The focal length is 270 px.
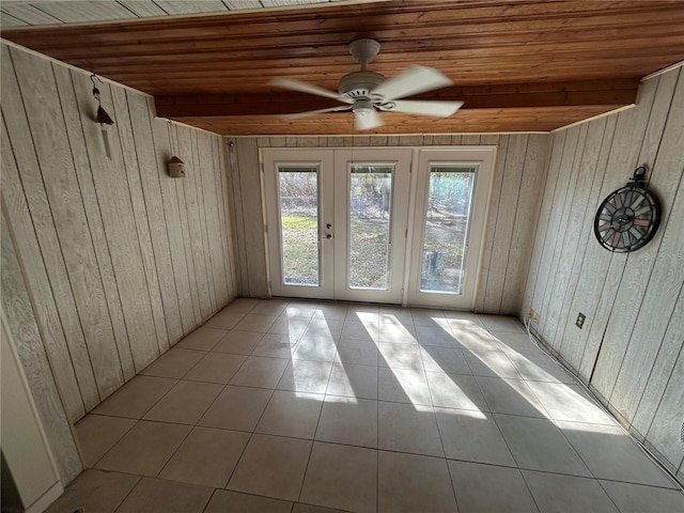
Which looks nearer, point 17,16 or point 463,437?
point 17,16

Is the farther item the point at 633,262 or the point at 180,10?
the point at 633,262

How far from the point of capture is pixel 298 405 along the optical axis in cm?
197

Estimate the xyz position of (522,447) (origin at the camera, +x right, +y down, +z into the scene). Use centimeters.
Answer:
(111, 118, 167)

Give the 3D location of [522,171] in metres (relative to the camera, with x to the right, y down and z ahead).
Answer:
(2.01, -0.95, 3.01)

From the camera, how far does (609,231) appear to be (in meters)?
2.00

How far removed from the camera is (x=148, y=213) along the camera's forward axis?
7.70 ft

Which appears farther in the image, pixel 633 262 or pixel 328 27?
pixel 633 262

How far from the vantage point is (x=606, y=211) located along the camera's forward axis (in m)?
2.04

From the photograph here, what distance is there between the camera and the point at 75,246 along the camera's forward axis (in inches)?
69.5

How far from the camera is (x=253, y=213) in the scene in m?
3.62

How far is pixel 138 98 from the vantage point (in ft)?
7.21

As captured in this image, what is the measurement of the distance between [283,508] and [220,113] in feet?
8.99

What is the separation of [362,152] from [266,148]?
1210mm

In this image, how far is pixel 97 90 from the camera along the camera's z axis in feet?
6.09

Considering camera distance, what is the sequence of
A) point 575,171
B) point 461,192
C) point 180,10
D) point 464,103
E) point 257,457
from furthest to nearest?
point 461,192 > point 575,171 > point 464,103 > point 257,457 > point 180,10

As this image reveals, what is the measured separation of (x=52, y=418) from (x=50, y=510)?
0.42m

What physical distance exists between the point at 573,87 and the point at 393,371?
253 centimetres

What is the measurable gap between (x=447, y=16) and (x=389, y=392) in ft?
7.62

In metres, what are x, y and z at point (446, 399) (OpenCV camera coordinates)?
(0.79, 1.08, 2.04)

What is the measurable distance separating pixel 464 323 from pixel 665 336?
1.72 metres

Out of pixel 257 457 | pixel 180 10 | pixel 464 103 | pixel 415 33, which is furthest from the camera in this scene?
pixel 464 103

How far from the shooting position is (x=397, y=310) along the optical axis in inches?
139
